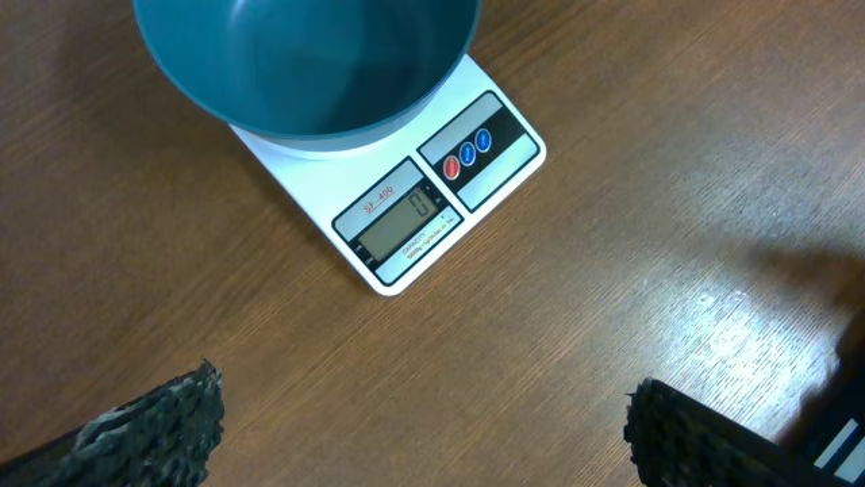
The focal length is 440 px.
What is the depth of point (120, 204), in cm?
29.2
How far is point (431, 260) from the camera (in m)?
0.286
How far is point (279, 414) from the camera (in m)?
0.279
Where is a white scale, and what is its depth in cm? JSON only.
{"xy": [395, 195], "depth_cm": 28.5}
